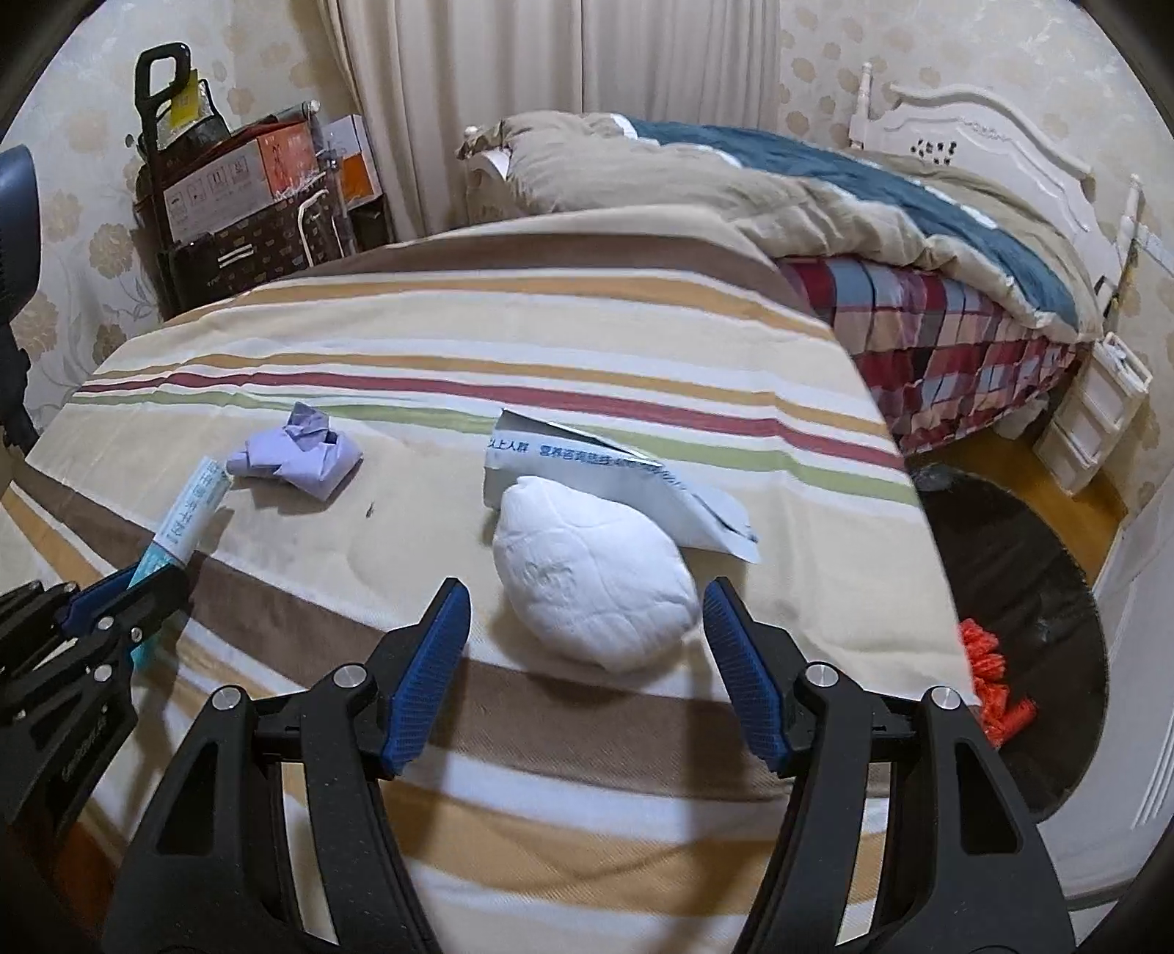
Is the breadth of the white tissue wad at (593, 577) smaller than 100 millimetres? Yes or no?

Yes

